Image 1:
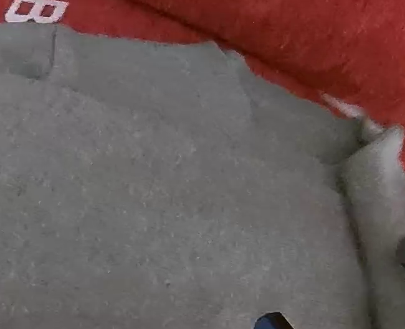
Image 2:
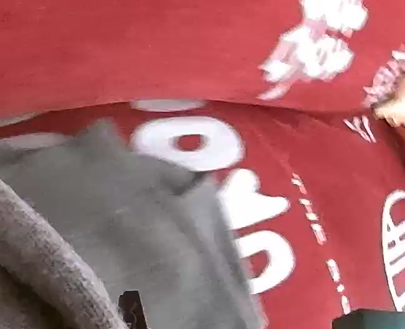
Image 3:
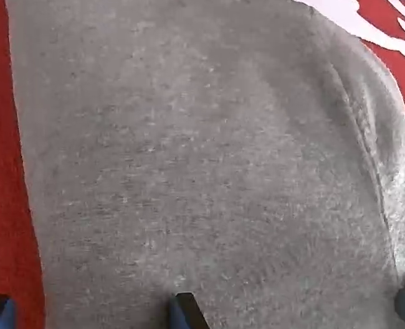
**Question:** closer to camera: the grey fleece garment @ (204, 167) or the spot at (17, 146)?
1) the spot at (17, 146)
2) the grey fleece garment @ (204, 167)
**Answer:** 2)

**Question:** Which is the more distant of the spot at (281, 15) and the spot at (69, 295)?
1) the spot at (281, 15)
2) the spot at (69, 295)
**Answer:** 1)

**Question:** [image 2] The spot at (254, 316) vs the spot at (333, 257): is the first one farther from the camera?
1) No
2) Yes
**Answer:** 1)

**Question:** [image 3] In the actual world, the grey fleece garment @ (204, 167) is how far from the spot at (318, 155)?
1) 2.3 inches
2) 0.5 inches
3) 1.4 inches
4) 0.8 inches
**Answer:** 1)

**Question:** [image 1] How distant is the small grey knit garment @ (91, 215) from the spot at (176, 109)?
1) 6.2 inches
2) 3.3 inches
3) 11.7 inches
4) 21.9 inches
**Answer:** 2)

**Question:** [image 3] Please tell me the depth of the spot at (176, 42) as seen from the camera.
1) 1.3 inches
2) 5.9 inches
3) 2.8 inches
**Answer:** 2)

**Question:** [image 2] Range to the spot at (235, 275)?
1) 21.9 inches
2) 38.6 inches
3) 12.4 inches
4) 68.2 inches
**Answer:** 3)

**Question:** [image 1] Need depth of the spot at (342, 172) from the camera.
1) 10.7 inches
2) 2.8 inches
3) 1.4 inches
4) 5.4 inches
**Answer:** 1)

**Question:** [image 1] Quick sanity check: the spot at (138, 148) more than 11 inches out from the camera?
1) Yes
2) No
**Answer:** 2)

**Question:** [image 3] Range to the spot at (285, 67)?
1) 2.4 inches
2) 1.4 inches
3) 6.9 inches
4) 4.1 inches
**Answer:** 3)

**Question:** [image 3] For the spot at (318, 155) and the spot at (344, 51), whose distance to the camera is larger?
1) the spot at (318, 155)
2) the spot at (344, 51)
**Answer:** 2)

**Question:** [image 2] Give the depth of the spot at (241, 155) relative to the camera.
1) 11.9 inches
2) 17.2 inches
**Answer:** 2)

